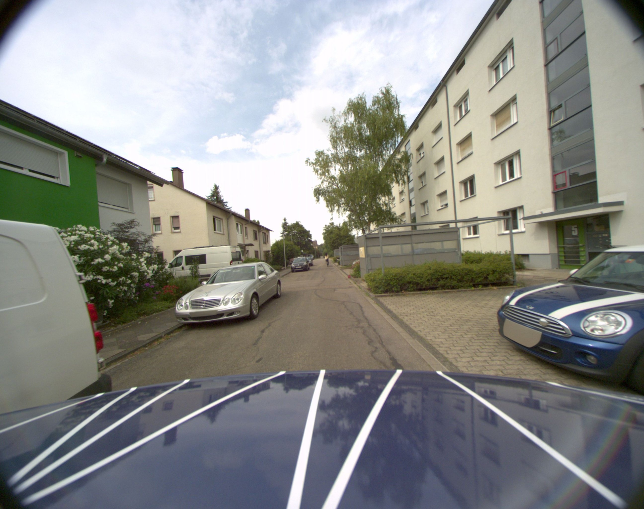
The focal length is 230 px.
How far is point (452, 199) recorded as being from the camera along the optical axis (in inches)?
689

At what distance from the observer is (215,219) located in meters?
19.7

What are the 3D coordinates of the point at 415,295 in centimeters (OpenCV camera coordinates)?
(307, 127, 750)

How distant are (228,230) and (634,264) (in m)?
23.0

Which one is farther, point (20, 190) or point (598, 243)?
point (598, 243)

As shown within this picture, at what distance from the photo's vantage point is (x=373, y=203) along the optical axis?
66.9 ft

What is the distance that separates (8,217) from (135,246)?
111 inches

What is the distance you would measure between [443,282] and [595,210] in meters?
5.87

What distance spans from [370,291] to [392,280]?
826 millimetres

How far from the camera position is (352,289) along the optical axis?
10.0 metres

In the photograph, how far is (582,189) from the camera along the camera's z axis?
33.5ft

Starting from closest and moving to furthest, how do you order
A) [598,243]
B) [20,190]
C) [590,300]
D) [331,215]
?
1. [590,300]
2. [20,190]
3. [598,243]
4. [331,215]

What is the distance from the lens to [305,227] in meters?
66.4

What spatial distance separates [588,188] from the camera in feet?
33.4

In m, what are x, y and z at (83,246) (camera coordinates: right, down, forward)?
(-5.56, -0.23, 5.24)

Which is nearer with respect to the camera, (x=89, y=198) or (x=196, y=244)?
(x=89, y=198)

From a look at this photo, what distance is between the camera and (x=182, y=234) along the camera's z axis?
1798 cm

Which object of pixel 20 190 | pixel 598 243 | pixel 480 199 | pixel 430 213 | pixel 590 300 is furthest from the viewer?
pixel 430 213

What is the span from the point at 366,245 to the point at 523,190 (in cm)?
845

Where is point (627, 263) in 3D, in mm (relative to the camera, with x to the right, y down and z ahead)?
(3814, 83, 2838)

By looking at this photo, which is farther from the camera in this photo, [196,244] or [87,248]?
[196,244]

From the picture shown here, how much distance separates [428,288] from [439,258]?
12.2 feet

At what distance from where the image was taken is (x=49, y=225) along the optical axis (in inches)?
276
